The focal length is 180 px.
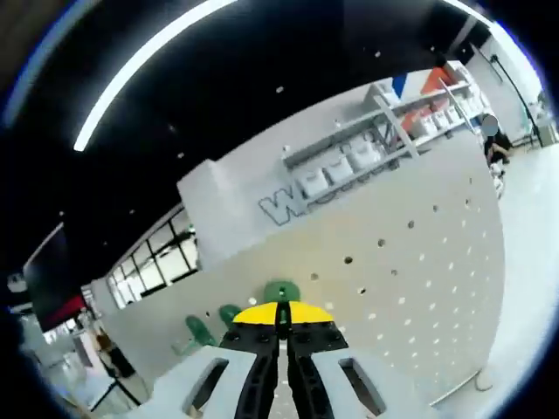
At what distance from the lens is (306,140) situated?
8.276 feet

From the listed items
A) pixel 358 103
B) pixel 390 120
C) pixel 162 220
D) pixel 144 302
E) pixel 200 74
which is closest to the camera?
pixel 144 302

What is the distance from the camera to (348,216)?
4.39 inches

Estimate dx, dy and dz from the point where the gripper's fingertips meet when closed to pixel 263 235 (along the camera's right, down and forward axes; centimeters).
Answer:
(-30.2, 22.0, 259.6)

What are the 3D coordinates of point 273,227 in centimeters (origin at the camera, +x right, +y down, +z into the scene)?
(-13.4, 15.7, 268.7)

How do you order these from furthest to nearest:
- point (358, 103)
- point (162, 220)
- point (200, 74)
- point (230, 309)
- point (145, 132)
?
1. point (162, 220)
2. point (358, 103)
3. point (145, 132)
4. point (200, 74)
5. point (230, 309)

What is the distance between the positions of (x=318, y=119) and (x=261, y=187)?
1346 mm

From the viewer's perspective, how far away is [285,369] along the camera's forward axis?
125mm

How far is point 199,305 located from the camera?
5.37 inches

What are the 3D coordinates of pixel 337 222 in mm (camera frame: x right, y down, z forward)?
(34, 3, 113)

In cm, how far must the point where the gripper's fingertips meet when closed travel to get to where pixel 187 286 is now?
9.6

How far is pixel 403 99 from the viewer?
216.9 cm

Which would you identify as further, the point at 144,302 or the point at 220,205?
the point at 220,205

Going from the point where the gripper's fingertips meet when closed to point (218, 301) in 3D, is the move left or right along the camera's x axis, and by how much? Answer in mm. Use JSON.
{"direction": "left", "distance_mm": 63}

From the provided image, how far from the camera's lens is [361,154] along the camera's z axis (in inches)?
71.47

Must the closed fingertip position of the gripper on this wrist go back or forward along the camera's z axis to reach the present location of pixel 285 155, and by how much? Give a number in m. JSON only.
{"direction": "forward", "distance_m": 1.851}

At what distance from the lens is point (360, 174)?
1849mm

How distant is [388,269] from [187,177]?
3.12 meters

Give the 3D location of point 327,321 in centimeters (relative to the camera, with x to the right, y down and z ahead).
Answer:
(2.3, 5.4, 8.2)

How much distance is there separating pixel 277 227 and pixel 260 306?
101.60 inches

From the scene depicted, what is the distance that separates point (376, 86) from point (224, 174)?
2.63m

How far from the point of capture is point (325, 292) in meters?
0.12

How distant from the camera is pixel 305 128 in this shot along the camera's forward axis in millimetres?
2513

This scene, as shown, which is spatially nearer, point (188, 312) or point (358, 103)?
point (188, 312)

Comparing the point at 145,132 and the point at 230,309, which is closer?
the point at 230,309

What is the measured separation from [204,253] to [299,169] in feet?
5.95

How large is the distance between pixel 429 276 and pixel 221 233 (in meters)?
2.70
